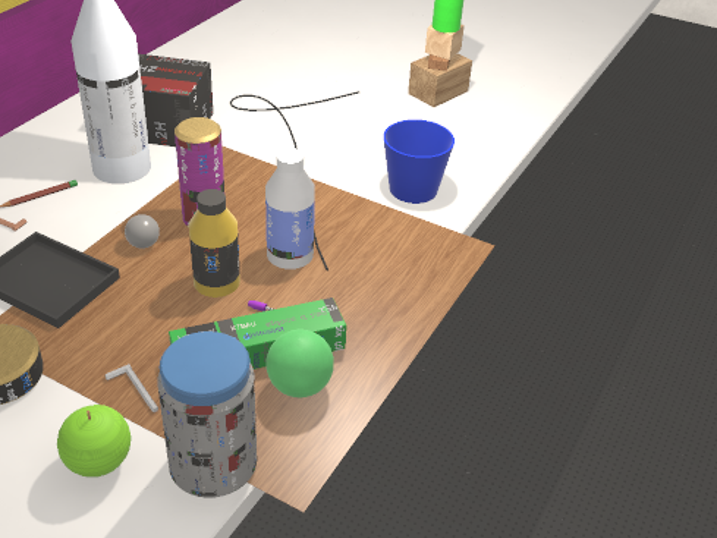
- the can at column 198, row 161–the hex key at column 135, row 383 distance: 271 mm.
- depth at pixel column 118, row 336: 939 mm.
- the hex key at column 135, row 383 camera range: 884 mm.
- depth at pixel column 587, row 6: 1648 mm.
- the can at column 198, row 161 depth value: 1011 mm.
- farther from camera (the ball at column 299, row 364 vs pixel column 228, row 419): The ball at column 299, row 364.
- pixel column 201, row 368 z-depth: 726 mm.
